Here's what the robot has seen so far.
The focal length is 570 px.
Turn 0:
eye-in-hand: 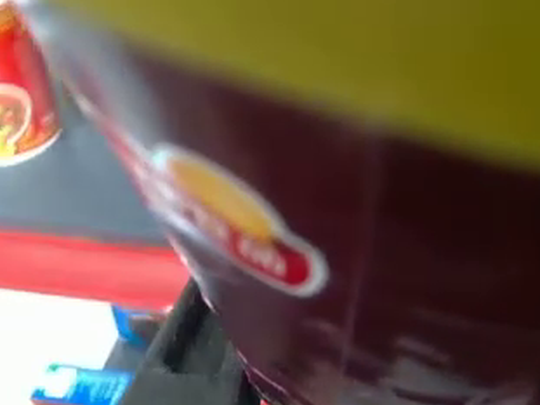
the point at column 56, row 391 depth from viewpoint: 26.1 in
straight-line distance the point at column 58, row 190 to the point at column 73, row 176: 0.6 in
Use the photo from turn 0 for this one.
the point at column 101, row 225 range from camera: 14.2 in
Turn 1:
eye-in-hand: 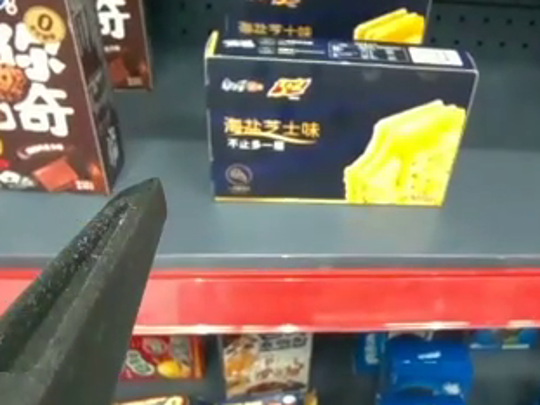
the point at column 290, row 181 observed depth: 15.2 in
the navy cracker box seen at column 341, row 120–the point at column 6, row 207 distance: 8.6 in
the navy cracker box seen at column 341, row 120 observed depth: 14.0 in
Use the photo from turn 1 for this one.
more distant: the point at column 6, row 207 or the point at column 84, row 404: The point at column 6, row 207
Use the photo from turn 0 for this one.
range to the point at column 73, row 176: 15.5 in
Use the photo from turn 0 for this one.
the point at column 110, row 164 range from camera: 15.8 in
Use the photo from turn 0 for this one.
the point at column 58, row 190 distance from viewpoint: 15.2 in
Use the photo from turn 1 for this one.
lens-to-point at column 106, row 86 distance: 14.9 in
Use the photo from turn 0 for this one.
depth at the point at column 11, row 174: 15.8 in
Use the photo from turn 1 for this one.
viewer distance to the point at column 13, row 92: 13.8 in
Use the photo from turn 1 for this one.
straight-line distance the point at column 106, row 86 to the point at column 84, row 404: 12.5 in
